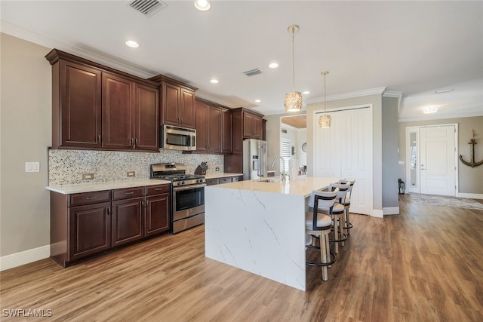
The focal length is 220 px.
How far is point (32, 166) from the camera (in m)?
2.630
